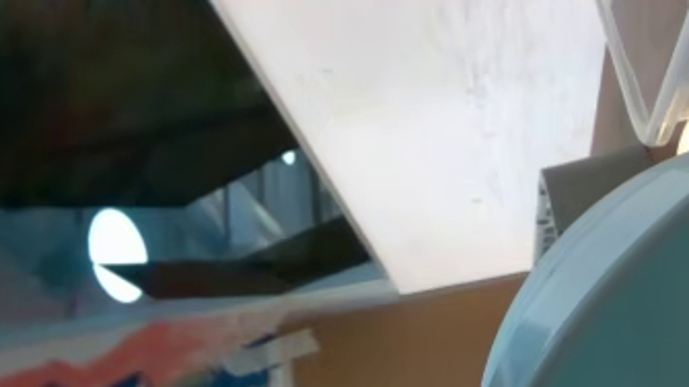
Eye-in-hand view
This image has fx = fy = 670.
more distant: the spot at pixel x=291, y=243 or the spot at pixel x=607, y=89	the spot at pixel x=291, y=243
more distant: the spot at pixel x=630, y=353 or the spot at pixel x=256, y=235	the spot at pixel x=256, y=235
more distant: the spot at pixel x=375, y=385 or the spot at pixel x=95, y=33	the spot at pixel x=375, y=385
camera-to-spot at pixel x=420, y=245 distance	114.2 centimetres
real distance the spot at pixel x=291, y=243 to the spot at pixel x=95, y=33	58.3 centimetres
